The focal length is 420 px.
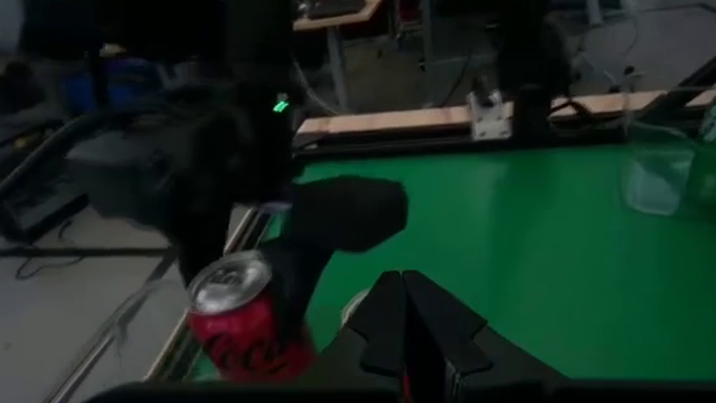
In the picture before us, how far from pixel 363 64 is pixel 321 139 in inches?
120.80

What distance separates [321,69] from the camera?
2.85 m

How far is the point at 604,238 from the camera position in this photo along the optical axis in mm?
442

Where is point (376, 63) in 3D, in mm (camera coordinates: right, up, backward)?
(154, 1166, -3599)

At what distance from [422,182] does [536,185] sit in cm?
14.7

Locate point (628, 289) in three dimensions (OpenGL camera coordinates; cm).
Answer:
(25.0, -8.1, -38.2)

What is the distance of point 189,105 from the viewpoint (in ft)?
0.70

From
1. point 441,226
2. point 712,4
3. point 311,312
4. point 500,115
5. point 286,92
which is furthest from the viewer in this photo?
point 712,4

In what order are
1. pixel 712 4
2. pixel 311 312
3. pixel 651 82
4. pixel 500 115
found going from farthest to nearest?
pixel 712 4 → pixel 651 82 → pixel 500 115 → pixel 311 312

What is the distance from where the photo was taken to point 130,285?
1863mm

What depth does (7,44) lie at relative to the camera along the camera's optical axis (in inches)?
6.07

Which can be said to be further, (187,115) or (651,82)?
(651,82)

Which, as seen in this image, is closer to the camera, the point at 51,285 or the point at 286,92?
the point at 286,92

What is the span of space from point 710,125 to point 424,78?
112.10 inches

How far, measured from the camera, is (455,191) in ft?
1.83

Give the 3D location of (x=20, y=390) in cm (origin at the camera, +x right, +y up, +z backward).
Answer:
(-121.2, -67.8, -146.6)

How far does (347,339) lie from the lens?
6.7cm

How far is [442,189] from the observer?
1.865ft

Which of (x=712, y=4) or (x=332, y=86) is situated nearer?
(x=332, y=86)

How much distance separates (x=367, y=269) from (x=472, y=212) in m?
0.15

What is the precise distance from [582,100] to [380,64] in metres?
3.02

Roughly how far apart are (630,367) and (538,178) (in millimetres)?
284

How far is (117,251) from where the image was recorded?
6.920 feet
